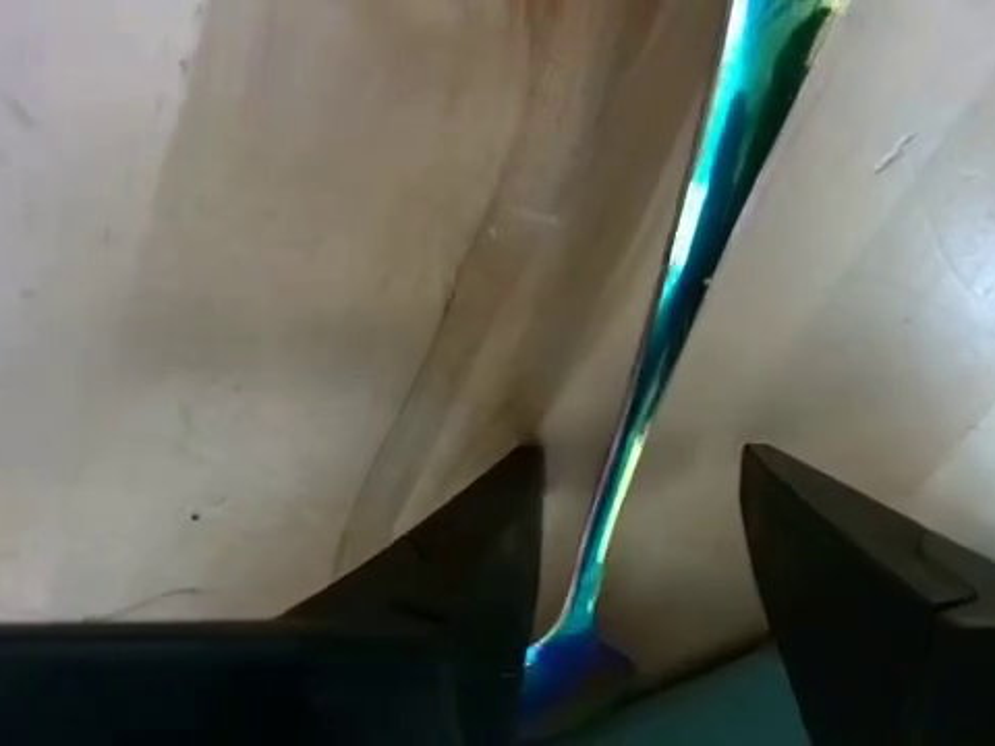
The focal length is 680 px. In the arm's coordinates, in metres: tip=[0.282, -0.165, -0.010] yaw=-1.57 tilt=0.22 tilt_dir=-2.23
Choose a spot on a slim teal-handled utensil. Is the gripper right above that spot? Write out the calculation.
Slim teal-handled utensil: at (687, 270)
Going straight down, the gripper lands at: (642, 462)
Error right in the picture ≈ 0.004 m
Error up in the picture ≈ 0.035 m
Picture right, in the arm's axes = (cos(yaw), sin(yaw)) = (cos(-1.57), sin(-1.57)) = (0.001, -1.000)
Picture up, in the arm's axes = (-sin(yaw), cos(yaw)) = (1.000, 0.001)
Move = error right · picture right + error up · picture up = 0.004 · (0.001, -1.000) + 0.035 · (1.000, 0.001) = (0.035, -0.004) m
Target = tip + move = (0.282, -0.165) + (0.035, -0.004) = (0.317, -0.169) m
Length of the move = √(0.035² + (-0.004)²) = 0.035 m
Lined up (within 0.02 m)? 0.035 ≥ 0.02, so no
